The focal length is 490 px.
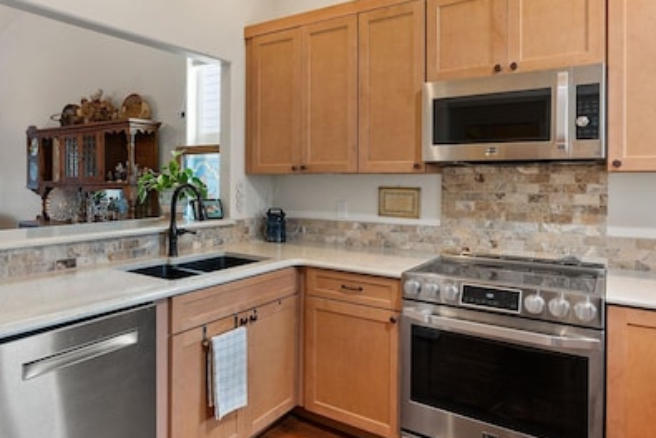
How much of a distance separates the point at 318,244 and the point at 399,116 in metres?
1.06

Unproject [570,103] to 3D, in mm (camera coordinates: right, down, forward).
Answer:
(1054, -517, 2299)

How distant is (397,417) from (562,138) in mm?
1513

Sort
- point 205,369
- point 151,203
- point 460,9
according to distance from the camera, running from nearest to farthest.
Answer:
point 205,369
point 460,9
point 151,203

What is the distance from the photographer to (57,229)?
85.9 inches

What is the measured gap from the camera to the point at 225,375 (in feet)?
7.26

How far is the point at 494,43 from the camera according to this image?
2467 millimetres

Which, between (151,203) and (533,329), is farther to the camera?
(151,203)

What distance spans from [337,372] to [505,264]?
1.03 meters

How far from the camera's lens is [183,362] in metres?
2.02

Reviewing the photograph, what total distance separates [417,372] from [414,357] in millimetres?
71

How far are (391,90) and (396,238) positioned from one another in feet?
3.02

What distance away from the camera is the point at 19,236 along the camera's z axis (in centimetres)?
202

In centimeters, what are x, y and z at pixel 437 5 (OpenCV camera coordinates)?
(56, -111, 259)

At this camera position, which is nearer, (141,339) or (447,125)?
(141,339)

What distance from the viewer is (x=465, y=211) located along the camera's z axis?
9.62 ft

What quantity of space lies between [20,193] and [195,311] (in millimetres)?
1998

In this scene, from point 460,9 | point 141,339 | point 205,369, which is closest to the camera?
point 141,339

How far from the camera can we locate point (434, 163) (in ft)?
8.98

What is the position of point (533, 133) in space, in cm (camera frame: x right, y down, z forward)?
(93, -40, 239)

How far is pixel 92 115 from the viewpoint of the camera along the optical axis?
3.33 metres

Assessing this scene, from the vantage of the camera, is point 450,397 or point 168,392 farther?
point 450,397

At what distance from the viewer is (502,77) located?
2.43m
